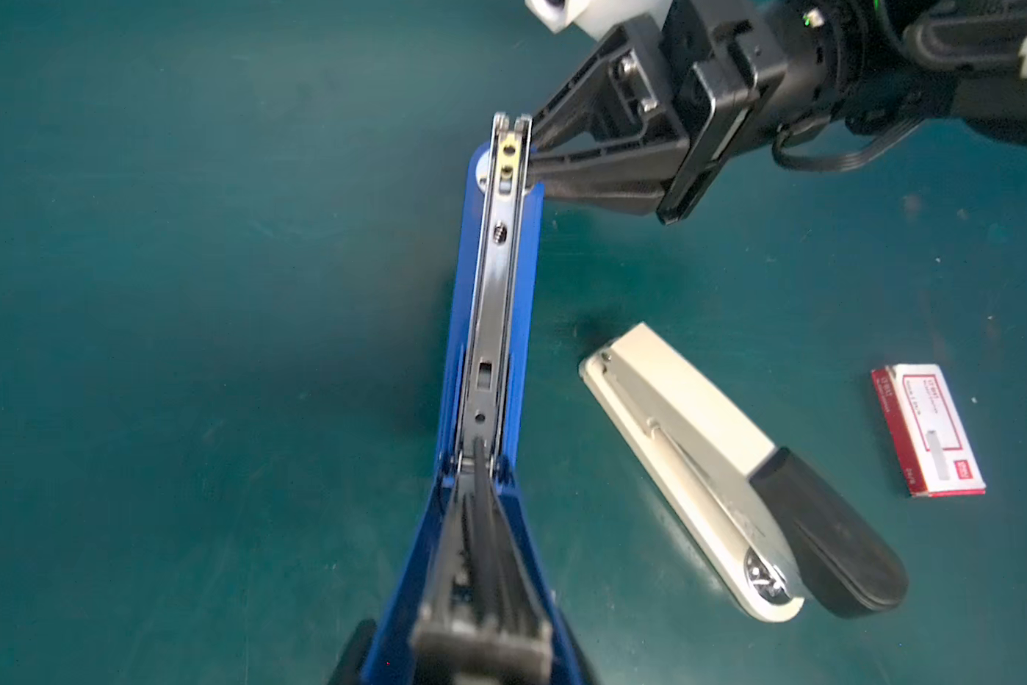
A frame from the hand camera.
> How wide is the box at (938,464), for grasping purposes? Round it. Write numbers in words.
Four centimetres
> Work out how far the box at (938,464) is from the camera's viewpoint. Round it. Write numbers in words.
Twenty-seven centimetres
